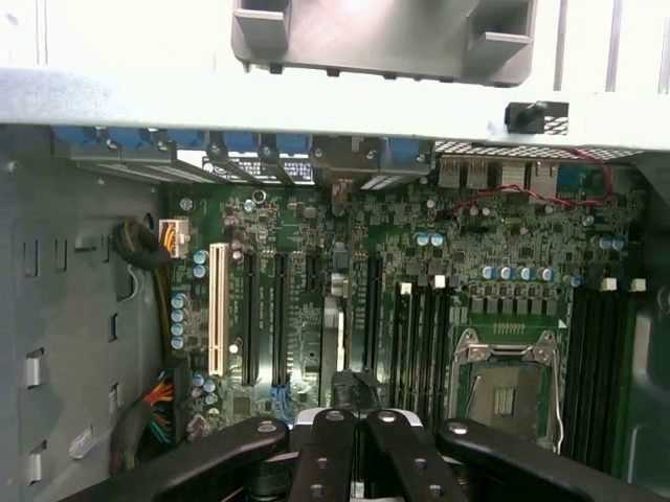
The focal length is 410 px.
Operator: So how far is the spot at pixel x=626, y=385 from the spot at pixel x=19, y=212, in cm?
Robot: Between the spot at pixel x=626, y=385 and the spot at pixel x=19, y=212, the distance is 37 cm.
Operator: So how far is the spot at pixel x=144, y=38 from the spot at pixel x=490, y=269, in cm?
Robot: Between the spot at pixel x=144, y=38 and the spot at pixel x=490, y=269, the distance is 28 cm.
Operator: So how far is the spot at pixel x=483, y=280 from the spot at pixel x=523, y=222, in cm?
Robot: Between the spot at pixel x=483, y=280 and the spot at pixel x=523, y=222, the distance is 5 cm.
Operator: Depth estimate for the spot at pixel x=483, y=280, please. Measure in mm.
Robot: The distance between the lens and the spot at pixel x=483, y=280 is 280 mm.
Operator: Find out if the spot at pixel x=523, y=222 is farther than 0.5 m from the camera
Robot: no
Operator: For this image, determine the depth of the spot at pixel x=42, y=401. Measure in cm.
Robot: The distance from the camera to the spot at pixel x=42, y=401 is 16 cm.
